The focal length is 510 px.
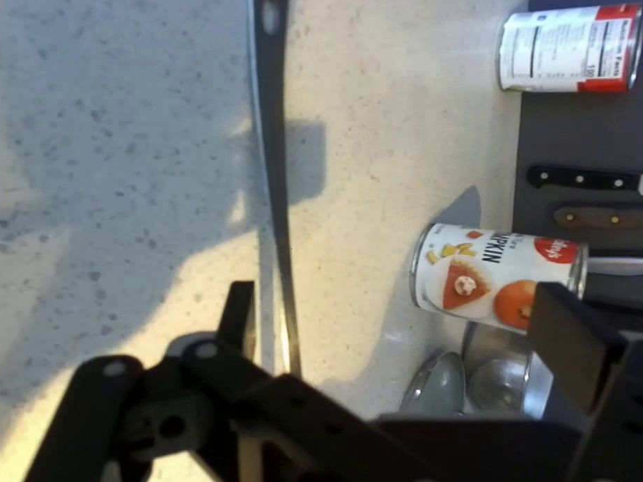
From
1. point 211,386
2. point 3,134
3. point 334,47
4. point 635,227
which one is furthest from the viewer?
point 635,227

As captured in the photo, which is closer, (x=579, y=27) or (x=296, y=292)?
(x=296, y=292)

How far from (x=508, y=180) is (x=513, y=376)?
0.22 meters

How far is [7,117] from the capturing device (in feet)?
0.45

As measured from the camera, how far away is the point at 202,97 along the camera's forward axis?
0.19m

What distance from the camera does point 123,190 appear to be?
171mm

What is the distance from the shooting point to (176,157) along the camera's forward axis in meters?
0.19

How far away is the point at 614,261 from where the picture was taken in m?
0.57

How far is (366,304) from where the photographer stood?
13.33 inches

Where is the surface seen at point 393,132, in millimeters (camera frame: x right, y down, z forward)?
(46, -70, 331)

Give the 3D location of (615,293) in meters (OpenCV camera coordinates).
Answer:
(0.322, 0.058, 0.581)

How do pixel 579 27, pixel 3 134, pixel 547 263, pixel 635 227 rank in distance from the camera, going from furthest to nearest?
pixel 635 227
pixel 579 27
pixel 547 263
pixel 3 134

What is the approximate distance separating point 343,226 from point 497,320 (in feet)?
0.48

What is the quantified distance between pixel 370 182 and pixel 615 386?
23.1cm

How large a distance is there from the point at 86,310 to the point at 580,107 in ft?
1.77

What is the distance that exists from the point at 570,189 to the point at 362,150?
1.198 ft

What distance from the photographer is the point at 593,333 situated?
130 millimetres

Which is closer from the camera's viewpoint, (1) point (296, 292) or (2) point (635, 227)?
(1) point (296, 292)

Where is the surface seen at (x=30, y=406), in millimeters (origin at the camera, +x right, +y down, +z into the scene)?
(-92, 52, 157)

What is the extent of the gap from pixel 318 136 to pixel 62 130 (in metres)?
0.14

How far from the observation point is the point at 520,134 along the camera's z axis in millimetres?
586

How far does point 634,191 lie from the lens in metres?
0.54

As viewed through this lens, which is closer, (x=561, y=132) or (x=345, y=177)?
(x=345, y=177)
